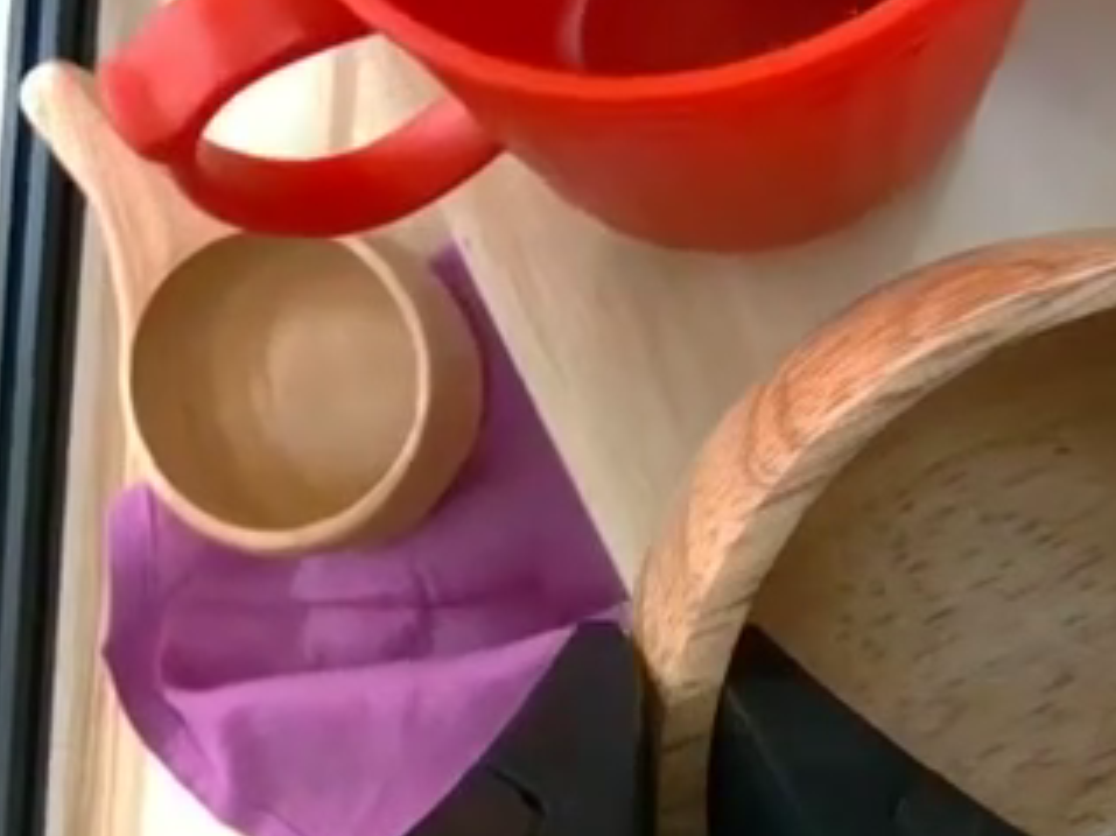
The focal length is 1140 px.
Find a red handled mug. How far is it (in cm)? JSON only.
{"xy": [704, 19], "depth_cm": 18.5}
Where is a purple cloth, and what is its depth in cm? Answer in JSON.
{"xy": [323, 673], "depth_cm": 33.4}
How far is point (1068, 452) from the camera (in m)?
0.125
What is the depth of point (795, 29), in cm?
18.2
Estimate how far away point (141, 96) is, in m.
0.128
